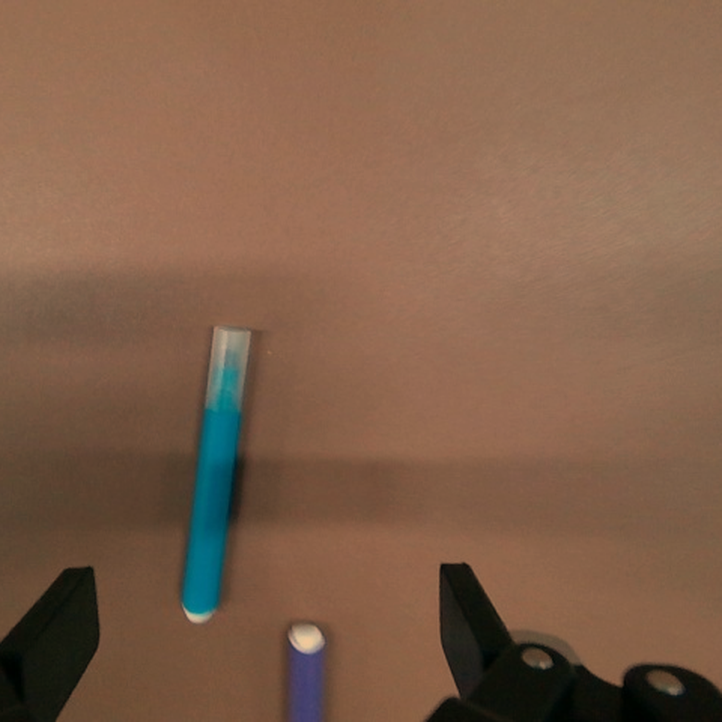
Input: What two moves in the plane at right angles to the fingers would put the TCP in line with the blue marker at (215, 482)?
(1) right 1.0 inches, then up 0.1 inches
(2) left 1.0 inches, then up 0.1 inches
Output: 2
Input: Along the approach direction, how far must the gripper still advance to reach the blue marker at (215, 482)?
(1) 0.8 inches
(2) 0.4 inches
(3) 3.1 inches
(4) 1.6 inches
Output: 3
